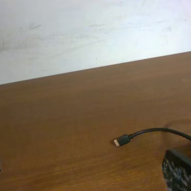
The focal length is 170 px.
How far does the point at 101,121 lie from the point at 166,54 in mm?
440

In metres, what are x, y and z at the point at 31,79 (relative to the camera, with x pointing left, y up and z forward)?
(0.229, 0.056, 0.602)

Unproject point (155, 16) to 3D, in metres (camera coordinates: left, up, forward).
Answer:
(-0.200, 0.265, 0.587)

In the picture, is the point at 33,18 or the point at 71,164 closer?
the point at 71,164

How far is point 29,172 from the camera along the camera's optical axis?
27.9 centimetres

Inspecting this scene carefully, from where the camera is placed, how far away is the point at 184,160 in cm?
8.1

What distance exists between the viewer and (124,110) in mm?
403

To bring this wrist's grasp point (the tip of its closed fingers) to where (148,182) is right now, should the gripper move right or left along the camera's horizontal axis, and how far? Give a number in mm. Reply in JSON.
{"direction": "right", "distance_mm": 83}

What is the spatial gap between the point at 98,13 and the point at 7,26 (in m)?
0.287

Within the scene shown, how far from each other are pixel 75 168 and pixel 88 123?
0.110 m

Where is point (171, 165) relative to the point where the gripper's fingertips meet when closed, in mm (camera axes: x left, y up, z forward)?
(-47, -2, -3)

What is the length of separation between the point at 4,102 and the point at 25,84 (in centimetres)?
11.1

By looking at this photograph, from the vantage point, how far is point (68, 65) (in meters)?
0.610

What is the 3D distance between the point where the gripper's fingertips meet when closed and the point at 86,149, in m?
0.227

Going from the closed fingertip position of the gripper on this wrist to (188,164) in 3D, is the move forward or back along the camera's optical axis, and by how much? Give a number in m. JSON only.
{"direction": "back", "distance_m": 0.017}

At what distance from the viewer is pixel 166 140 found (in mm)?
318

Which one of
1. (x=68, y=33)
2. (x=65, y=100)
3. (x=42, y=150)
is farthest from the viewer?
(x=68, y=33)

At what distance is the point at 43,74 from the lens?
60.8 cm

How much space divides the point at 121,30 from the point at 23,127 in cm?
43.8

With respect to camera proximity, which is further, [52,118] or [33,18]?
[33,18]

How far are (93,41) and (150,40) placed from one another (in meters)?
0.207

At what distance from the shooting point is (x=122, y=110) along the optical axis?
404mm

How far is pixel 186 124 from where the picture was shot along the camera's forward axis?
348 millimetres

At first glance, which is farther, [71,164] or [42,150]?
[42,150]

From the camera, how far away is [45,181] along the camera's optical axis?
0.263m

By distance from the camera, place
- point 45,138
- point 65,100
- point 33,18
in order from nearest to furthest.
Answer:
1. point 45,138
2. point 65,100
3. point 33,18

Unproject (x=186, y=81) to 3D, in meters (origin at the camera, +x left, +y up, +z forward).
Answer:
(-0.251, 0.039, 0.490)
